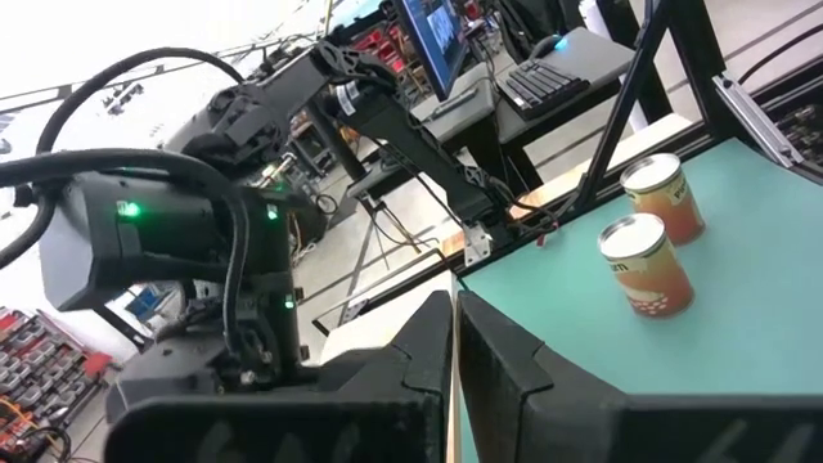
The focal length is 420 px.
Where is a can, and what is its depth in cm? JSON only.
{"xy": [633, 242], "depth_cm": 43.2}
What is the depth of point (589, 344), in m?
0.486
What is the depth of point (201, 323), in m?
0.240
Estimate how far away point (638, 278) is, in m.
0.433
